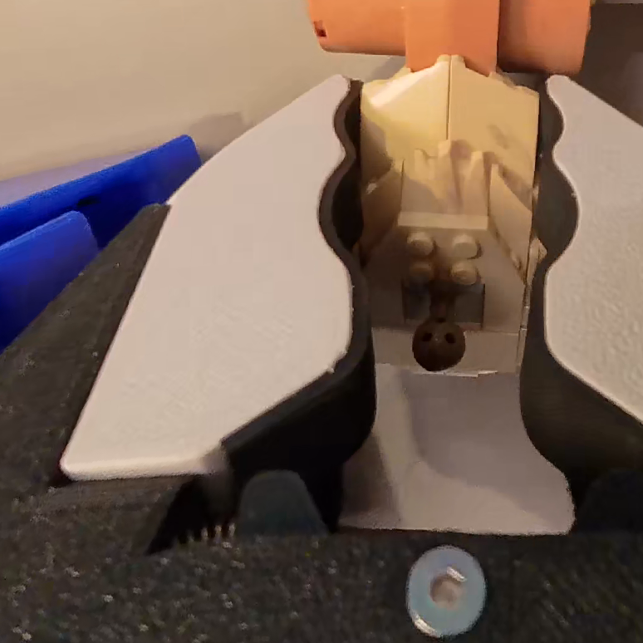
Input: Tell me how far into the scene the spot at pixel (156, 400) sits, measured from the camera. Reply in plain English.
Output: From the lens, the spot at pixel (156, 400) is about 7.7 cm away.
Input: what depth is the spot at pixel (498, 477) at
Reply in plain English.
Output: The z-distance from the camera to the spot at pixel (498, 477) is 25.2 cm.
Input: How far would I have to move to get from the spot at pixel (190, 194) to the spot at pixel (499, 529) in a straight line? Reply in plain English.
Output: Measured point to point, the spot at pixel (190, 194) and the spot at pixel (499, 529) are 20.6 cm apart.
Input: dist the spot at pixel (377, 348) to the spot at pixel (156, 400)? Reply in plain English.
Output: A string stretched from the spot at pixel (377, 348) to the spot at pixel (156, 400) would measure 6.6 cm.
